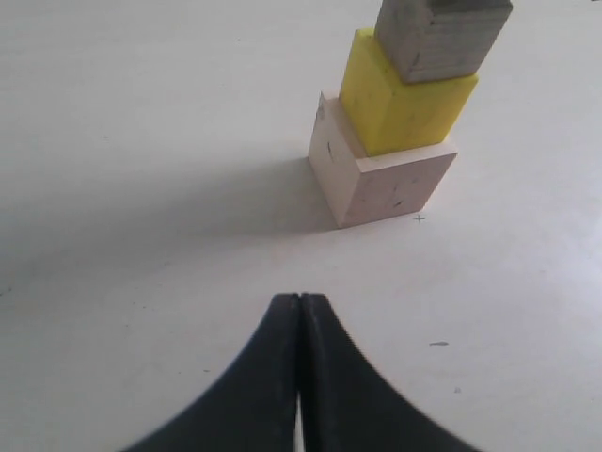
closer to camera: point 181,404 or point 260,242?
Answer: Point 181,404.
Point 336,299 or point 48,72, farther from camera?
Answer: Point 48,72.
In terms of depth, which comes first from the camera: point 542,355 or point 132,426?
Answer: Point 132,426.
